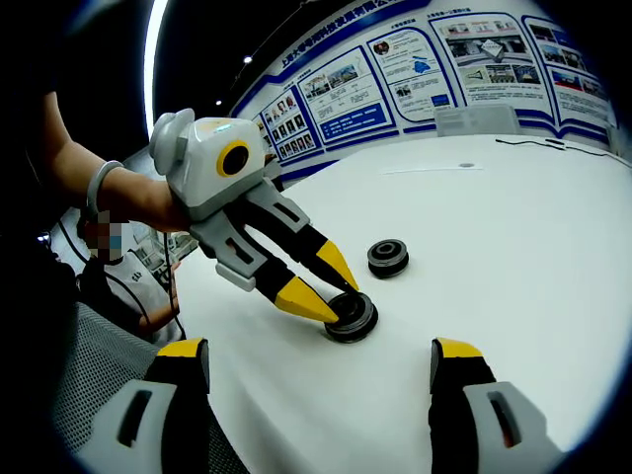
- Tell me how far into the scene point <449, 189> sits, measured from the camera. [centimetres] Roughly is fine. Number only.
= 31
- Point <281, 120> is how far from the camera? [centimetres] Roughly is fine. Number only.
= 285
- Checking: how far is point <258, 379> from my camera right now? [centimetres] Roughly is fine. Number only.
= 14
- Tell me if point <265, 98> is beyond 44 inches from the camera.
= Yes.
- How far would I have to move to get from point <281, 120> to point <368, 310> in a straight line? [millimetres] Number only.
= 3418
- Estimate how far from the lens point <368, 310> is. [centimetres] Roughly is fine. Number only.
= 15
